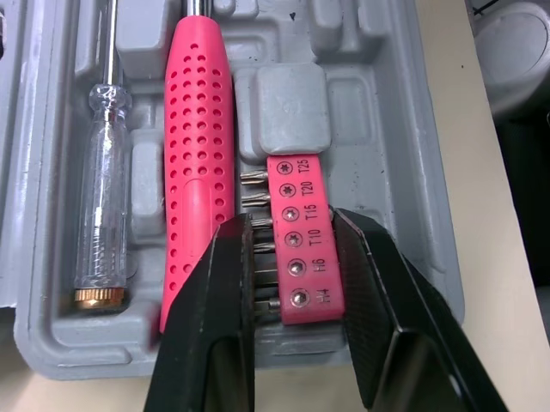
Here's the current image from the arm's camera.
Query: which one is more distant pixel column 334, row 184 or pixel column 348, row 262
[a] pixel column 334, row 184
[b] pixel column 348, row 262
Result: a
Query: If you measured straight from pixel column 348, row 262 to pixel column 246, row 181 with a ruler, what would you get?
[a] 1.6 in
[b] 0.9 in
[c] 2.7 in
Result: a
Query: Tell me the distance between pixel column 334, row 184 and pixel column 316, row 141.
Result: 0.7 in
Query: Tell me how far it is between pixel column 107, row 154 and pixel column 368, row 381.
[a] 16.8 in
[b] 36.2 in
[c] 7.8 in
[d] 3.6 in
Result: d
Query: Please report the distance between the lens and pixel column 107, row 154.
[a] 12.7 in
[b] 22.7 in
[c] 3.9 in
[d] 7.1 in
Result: c
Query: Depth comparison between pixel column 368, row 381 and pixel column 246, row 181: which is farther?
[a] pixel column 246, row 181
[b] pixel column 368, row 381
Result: a
